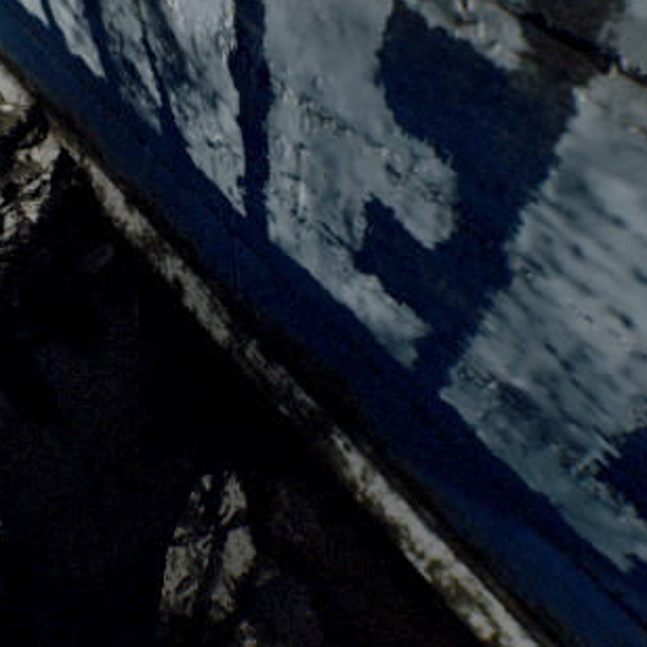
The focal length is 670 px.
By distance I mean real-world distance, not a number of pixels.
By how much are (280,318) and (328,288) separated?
1.34 feet

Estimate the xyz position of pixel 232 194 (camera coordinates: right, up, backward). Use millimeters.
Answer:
(-218, 307, -1549)

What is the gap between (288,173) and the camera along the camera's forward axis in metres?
1.26

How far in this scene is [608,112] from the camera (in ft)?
2.24

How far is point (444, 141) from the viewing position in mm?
879

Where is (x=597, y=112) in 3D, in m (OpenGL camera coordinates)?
(0.26, 0.21, -0.69)

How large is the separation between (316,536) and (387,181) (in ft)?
4.11

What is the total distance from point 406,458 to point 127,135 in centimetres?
117

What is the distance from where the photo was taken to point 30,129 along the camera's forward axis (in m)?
2.46

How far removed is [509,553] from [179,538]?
0.85 meters

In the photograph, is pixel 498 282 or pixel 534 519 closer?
pixel 498 282

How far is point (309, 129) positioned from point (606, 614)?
104 centimetres

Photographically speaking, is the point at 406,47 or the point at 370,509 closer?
the point at 406,47

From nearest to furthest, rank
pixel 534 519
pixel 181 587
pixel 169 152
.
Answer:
pixel 534 519 < pixel 169 152 < pixel 181 587

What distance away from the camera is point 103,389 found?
2.14 m

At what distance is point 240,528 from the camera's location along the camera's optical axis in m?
1.93

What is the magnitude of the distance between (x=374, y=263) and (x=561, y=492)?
0.48 m

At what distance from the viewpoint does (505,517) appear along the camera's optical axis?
154cm

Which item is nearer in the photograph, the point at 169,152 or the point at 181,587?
the point at 169,152

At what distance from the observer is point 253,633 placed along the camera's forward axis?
6.04ft

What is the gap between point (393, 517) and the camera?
1.97 m

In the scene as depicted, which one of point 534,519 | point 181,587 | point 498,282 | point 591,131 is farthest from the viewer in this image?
point 181,587

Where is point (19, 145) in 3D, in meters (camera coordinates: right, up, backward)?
(-1.21, 0.70, -2.45)
